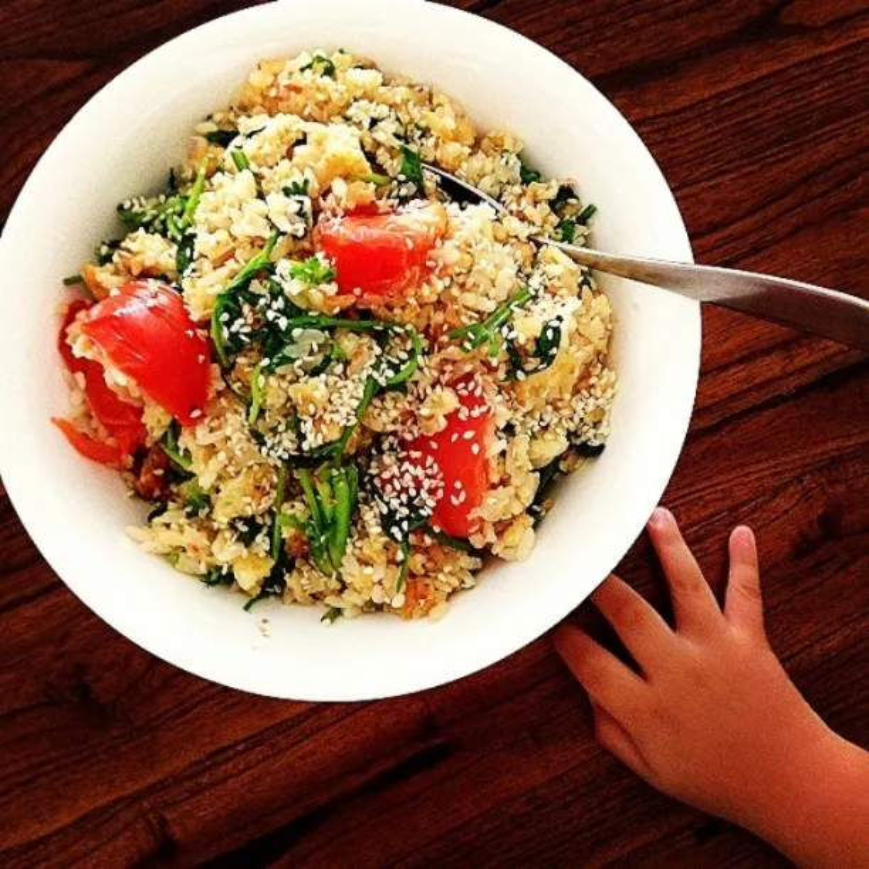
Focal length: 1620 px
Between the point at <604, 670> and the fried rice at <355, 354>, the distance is 6.4 inches.
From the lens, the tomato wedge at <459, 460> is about 18.0 inches away.
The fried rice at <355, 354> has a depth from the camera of 17.7 inches.
